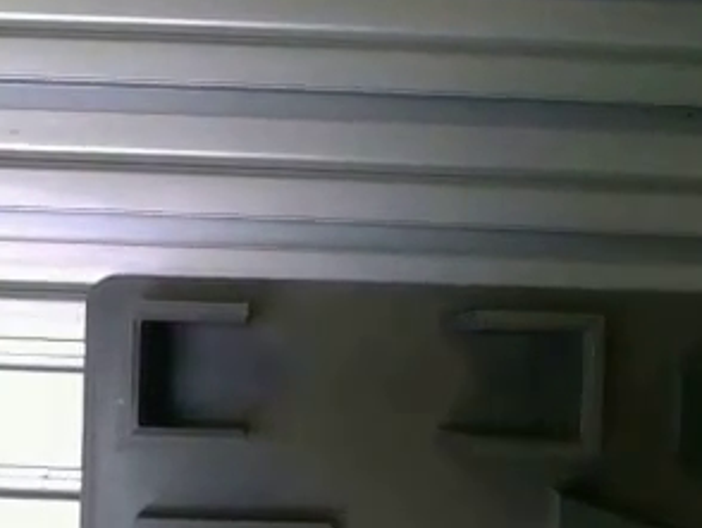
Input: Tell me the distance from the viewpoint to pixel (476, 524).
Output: About 28.7 centimetres
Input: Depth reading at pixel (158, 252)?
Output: About 28.7 centimetres
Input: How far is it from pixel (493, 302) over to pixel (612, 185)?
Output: About 5.3 centimetres
